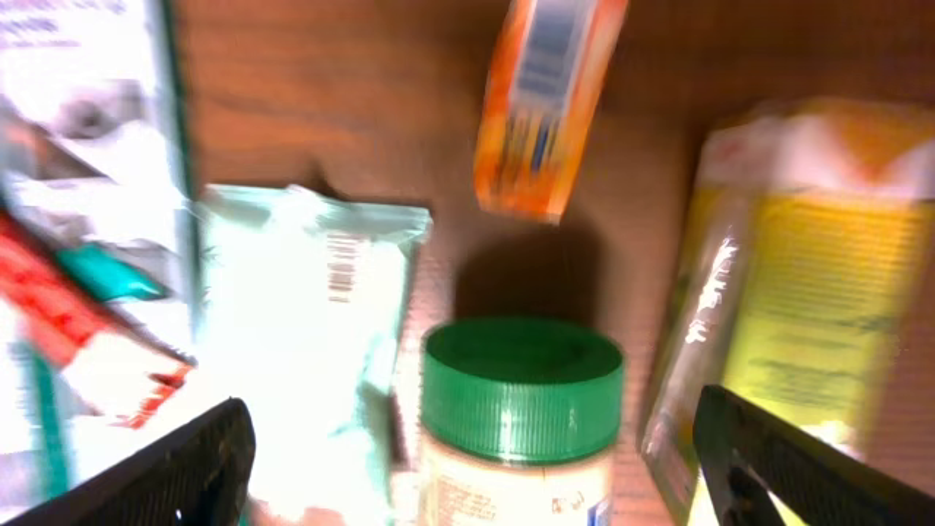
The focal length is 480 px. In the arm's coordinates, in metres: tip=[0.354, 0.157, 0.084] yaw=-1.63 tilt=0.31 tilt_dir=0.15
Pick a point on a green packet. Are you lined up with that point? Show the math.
Green packet: at (310, 254)
Going straight down, the gripper lands at: (471, 374)
Offset right in the image: about -0.058 m
Offset up in the image: about 0.028 m
Image right, in the arm's axes = (cos(yaw), sin(yaw)) = (cos(-1.63), sin(-1.63)) = (-0.059, -0.998)
Image up, in the arm's axes = (-sin(yaw), cos(yaw)) = (0.998, -0.059)
Move = offset right * image right + offset up * image up = -0.058 * (-0.059, -0.998) + 0.028 * (0.998, -0.059) = (0.031, 0.056) m
Goal = tip + move = (0.354, 0.157) + (0.031, 0.056) = (0.385, 0.213) m
Length of the move = sqrt(0.031^2 + 0.056^2) = 0.064 m
Lined up (within 0.02 m)? 0.064 >= 0.02, so no
